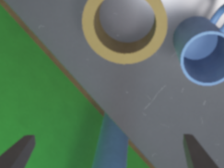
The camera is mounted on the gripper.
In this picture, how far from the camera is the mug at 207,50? 0.374 m
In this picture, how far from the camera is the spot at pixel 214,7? 0.351 m
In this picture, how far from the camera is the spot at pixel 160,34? 0.327 m
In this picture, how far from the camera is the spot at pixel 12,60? 0.880 m
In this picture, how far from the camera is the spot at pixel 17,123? 0.756 m
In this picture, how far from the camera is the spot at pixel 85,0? 0.365 m
